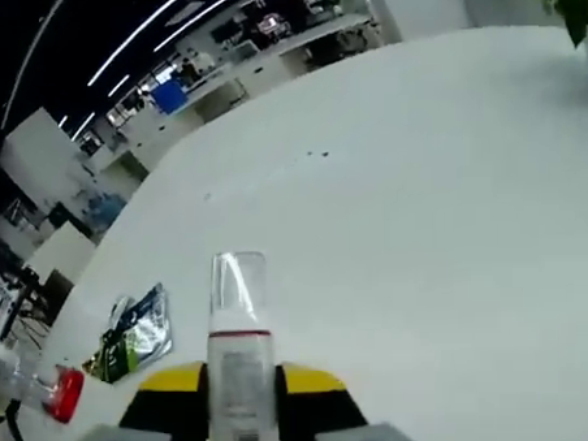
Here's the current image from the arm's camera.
Of the spot at pixel 389,86 and the spot at pixel 413,414, the more distant from the viewpoint is the spot at pixel 389,86.
Taking depth into account, the spot at pixel 124,297 and the spot at pixel 389,86 are 0.623 meters apart.
The 3D distance between the sachets at 133,331 and the table at 442,220 comes to 0.388 meters.
